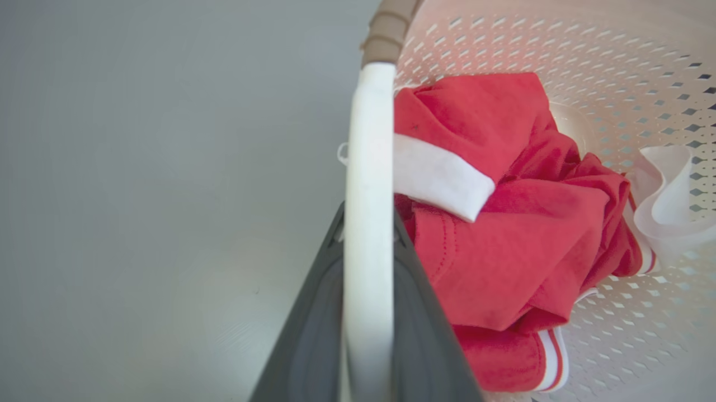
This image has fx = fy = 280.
What's the camera's distance to the spot at pixel [85, 347]?
(A) 200 millimeters
(B) 130 millimeters
(C) 306 millimeters
(D) 470 millimeters
A
depth from camera for the spot at pixel [182, 62]
(A) 63 millimeters
(B) 202 millimeters
(C) 112 millimeters
B
Nearer to camera: the spot at pixel [102, 282], or the spot at pixel [474, 307]?
(A) the spot at pixel [102, 282]
(B) the spot at pixel [474, 307]
B
What depth would a depth sensor at the camera report for the spot at pixel [230, 261]?
(A) 428 millimeters
(B) 1662 millimeters
(C) 217 millimeters
(D) 844 millimeters
C
What's the camera's distance to the spot at pixel [133, 170]?
(A) 296 millimeters
(B) 199 millimeters
(C) 441 millimeters
(D) 134 millimeters
B
Where along the depth axis is the spot at pixel [291, 81], counting from the camera?
(A) 66 millimeters
(B) 218 millimeters
(C) 120 millimeters
B
Based on this photo, what's the distance between the spot at pixel [133, 170] and the spot at pixel [85, 347]?
(A) 1065 millimeters
(B) 145 millimeters
(C) 282 millimeters
(D) 549 millimeters
B
How far is the spot at pixel [291, 81] located from the spot at pixel [102, 282]?
(A) 213 millimeters
(B) 98 millimeters
A
